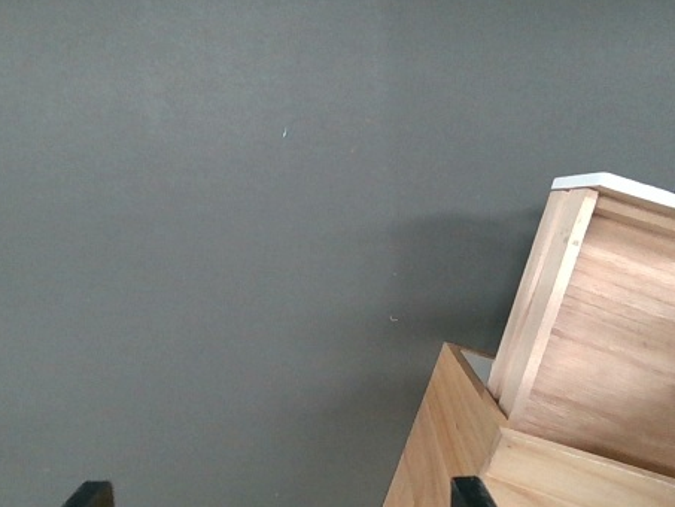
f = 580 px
What depth would a depth sensor at the camera report for the point at (x=522, y=488)? Reply in plain English. -> The depth of the point at (x=522, y=488) is 0.368 meters.
What's the range from the camera to the point at (x=209, y=2)? Reply in plain English. -> The distance from the camera to the point at (x=209, y=2) is 0.530 meters.
What's the depth to the point at (x=414, y=51)? Reply in plain English. -> The camera sees the point at (x=414, y=51) at a depth of 0.535 meters.
Please tell me the depth of the point at (x=255, y=421) as seen from the camera. Reply in plain English. -> The point at (x=255, y=421) sits 0.587 meters from the camera.
Depth estimate for the point at (x=130, y=448), please. Reply in plain English. -> In camera coordinates, the point at (x=130, y=448) has a depth of 0.592 meters.
